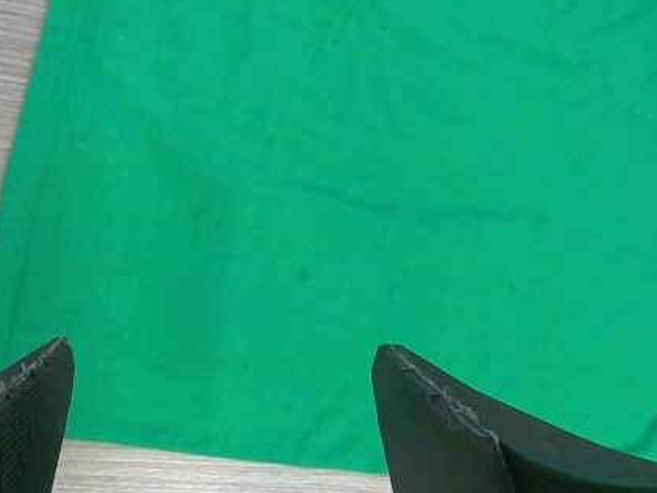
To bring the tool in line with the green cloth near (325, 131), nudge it right.
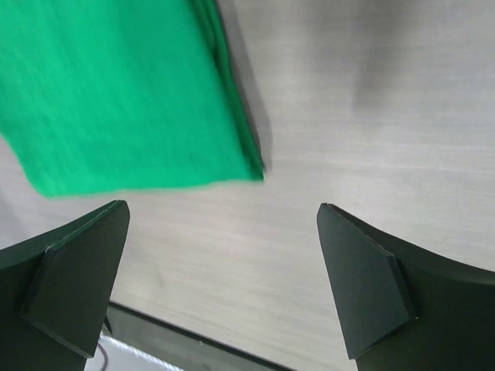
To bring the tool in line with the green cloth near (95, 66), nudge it left.
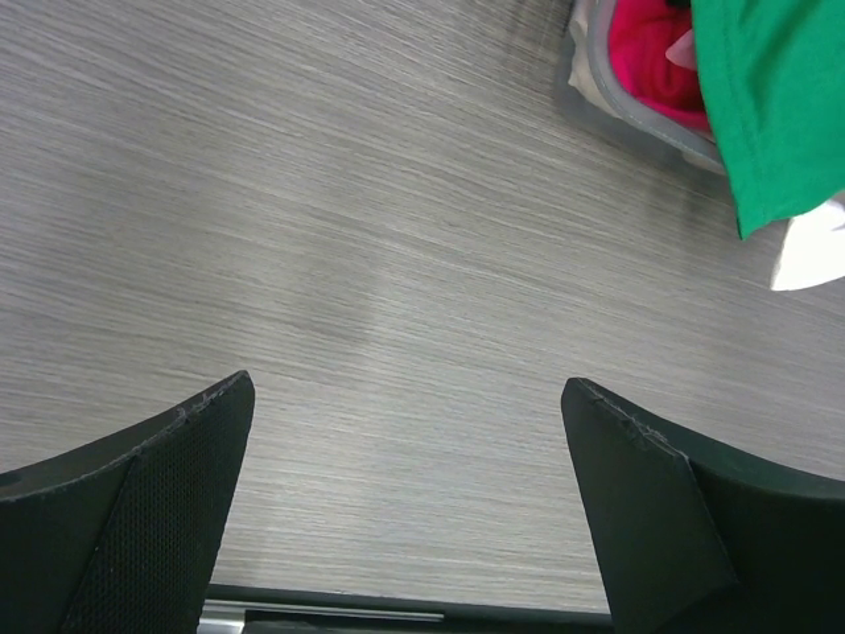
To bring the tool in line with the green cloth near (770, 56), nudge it right.
